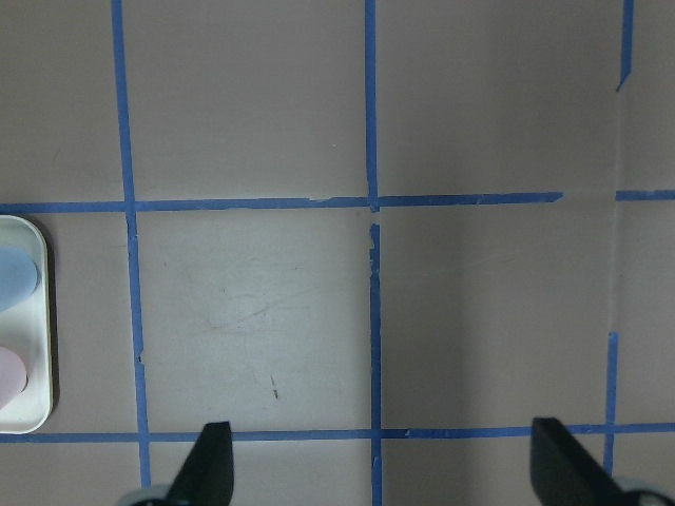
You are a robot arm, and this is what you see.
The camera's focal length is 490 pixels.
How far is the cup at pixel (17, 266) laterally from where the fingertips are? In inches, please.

left by 12 inches

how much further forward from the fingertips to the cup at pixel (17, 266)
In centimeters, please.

30 centimeters

